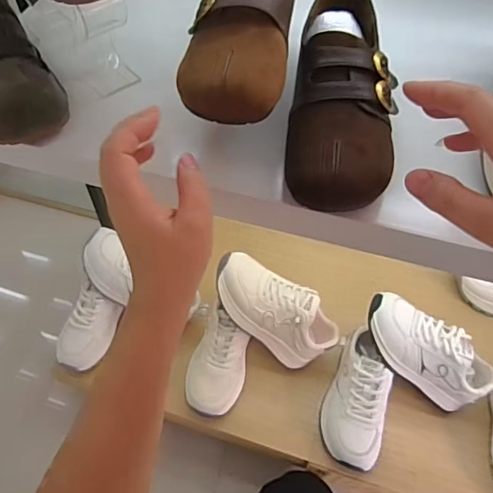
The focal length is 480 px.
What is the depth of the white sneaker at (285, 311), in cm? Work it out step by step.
Edge pixels: (222, 260), (327, 350)
Actual size across the view: about 23.2 cm
Apparent size = sqrt((327 - 222)^2 + (350 - 260)^2) = 138 px
Distance = focal length * actual size / apparent size = 480 * 23.2 / 138 = 80.7 cm
